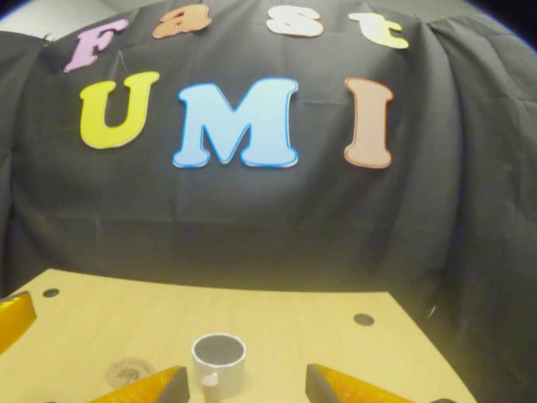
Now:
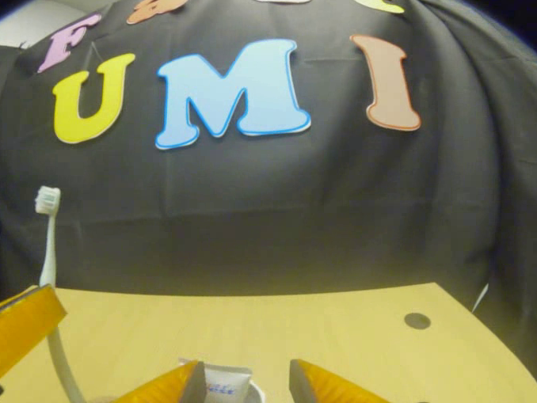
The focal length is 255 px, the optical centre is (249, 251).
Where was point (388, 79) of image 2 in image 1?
[370, 122]
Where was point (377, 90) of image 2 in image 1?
[357, 132]
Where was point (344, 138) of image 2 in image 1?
[323, 173]
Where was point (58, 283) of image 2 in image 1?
[71, 267]
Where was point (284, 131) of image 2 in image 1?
[276, 165]
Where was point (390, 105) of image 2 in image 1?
[367, 146]
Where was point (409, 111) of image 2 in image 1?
[382, 151]
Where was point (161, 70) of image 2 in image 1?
[181, 94]
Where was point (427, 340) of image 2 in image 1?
[370, 335]
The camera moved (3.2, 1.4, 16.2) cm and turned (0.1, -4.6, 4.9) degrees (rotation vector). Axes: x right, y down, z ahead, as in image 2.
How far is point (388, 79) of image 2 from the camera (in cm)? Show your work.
Match in image 1: (370, 122)
Lens distortion: too large to triangulate
Estimated depth ≈ 40.8 cm
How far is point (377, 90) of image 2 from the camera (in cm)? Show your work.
Match in image 1: (357, 132)
Lens distortion: too large to triangulate
Estimated depth ≈ 42.4 cm
